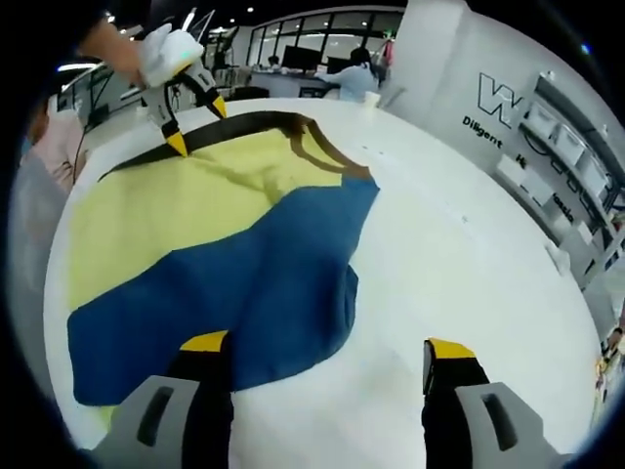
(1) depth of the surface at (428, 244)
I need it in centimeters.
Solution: 21.9
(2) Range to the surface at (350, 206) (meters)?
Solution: 0.211
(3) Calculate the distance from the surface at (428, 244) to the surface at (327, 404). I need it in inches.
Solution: 7.6
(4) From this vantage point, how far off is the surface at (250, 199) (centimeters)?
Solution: 19.5
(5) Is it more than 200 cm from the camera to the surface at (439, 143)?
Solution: no
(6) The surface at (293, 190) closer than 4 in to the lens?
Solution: no
